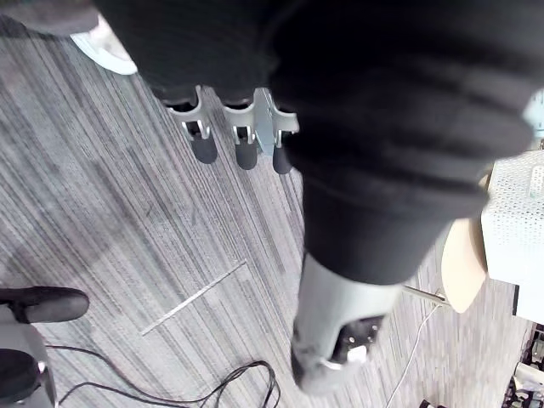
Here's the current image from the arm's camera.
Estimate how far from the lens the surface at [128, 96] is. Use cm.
The depth is 51.3 cm.
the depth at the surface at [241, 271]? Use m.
Maybe 0.752 m.
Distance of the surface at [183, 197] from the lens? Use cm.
That's 61.2 cm.
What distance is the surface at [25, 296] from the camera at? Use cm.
I'd estimate 46.3 cm.
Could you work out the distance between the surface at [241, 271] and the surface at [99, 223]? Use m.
Close to 0.377 m.
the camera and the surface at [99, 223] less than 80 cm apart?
yes
